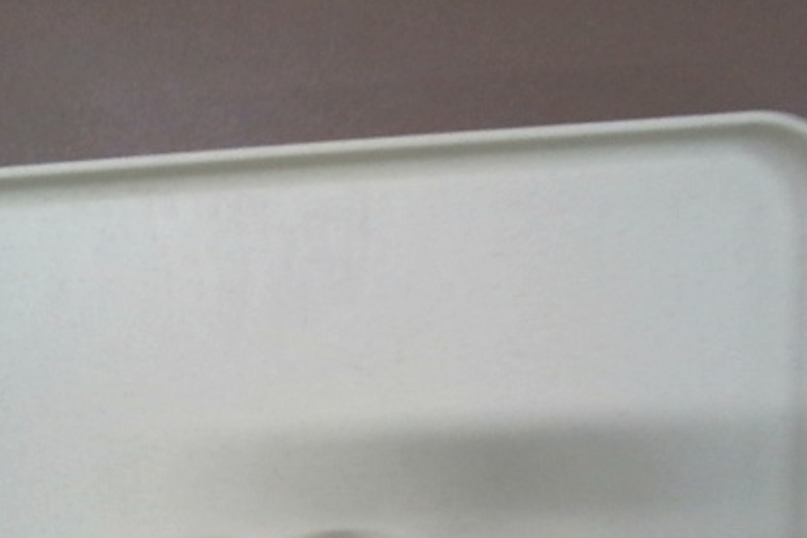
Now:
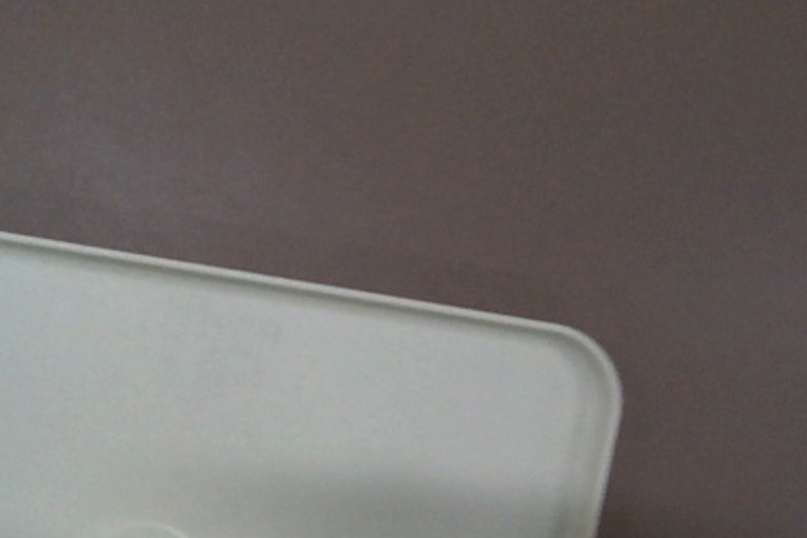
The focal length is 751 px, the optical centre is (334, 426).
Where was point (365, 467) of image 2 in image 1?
[520, 373]
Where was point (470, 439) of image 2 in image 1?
[655, 304]
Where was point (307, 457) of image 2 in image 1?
[439, 377]
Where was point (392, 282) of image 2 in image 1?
[504, 114]
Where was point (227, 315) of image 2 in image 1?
[294, 212]
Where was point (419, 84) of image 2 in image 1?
out of view
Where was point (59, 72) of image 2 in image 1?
out of view
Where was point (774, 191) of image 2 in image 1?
out of view
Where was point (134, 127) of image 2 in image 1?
out of view
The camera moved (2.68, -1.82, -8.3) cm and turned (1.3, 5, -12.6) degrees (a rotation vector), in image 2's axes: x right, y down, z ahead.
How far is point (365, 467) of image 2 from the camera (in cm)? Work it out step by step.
Match in image 1: (520, 373)
Lens distortion: small
Corrected for the turn = (520, 373) rotated by (-1.3, -5, 12.6) degrees = (457, 425)
Shift in x = 457 - 365 = 92 px
Pixels from centre = 457 - 334 = 123 px
Depth = (focal length * move right - pixels from centre * move ahead) / shift = (751 * 2.68 - 123 * (-8.3)) / 92 = (2012.68 - (-1020.9)) / 92 = 3033.58 / 92 = 33.0 cm
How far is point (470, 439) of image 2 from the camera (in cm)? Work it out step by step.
Match in image 1: (655, 304)
Lens distortion: small
Corrected for the turn = (655, 304) rotated by (-1.3, -5, 12.6) degrees = (596, 388)
Shift in x = 596 - 470 = 126 px
Pixels from centre = 596 - 334 = 262 px
Depth = (focal length * move right - pixels from centre * move ahead) / shift = (751 * 2.68 - 262 * (-8.3)) / 126 = (2012.68 - (-2174.6)) / 126 = 4187.28 / 126 = 33.2 cm
